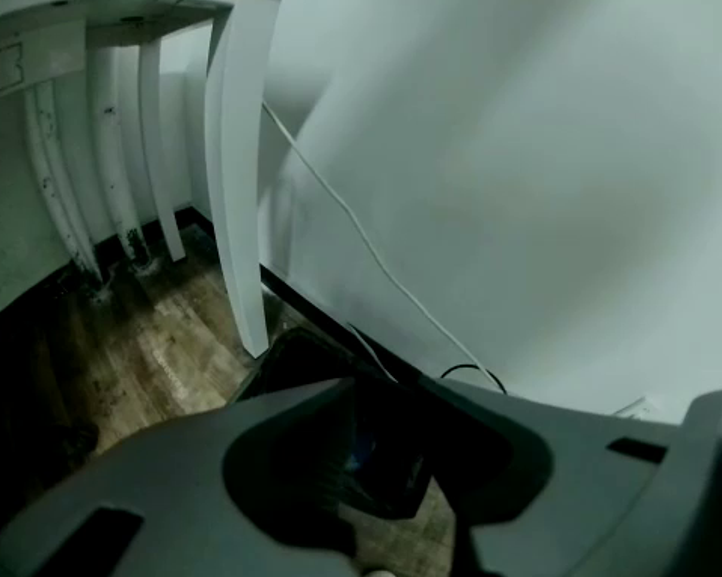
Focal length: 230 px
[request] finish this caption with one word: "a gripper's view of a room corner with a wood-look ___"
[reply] floor
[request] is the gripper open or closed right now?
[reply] it's open, with a gap between the two fingers.
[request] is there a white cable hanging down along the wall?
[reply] yes, a thin white cable runs down across the wall.
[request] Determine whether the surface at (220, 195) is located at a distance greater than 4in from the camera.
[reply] Yes.
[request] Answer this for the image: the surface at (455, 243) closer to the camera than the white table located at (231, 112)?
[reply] No.
